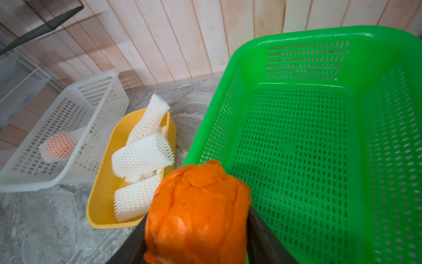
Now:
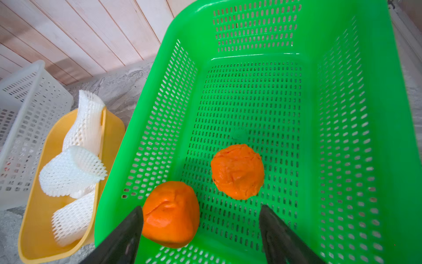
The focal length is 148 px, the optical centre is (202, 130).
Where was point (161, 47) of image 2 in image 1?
[227, 69]
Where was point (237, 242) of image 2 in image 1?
[286, 242]
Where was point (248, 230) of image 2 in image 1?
[297, 232]
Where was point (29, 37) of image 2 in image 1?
[109, 51]
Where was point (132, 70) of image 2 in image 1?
[183, 85]
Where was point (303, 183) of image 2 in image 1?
[352, 196]
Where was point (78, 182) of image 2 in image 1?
[149, 165]
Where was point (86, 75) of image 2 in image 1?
[139, 85]
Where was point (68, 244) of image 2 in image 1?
[124, 220]
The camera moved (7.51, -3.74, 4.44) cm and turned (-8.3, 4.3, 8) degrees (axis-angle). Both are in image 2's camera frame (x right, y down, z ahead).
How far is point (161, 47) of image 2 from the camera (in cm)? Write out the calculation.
Match in image 1: (227, 69)
Lens distortion: small, but non-square pixels can throw off triangulation
Estimated depth: about 24.0 cm
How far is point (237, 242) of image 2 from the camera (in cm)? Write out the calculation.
Match in image 1: (286, 242)
Lens distortion: small, but non-square pixels can throw off triangulation
Estimated depth: about 19.2 cm
